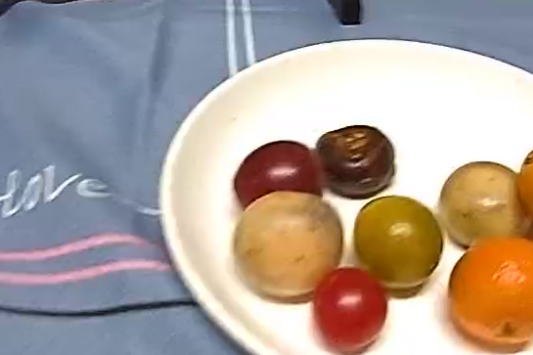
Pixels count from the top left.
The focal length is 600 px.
If the white plate @ (x=450, y=109) were pushed to the left in the image, would it end up nearer the photo's centre? Return JSON.
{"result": "yes"}

If you stood opposite the camera facing the lens, which side is the white plate @ (x=450, y=109) on, right or left? Return JSON.
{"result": "left"}

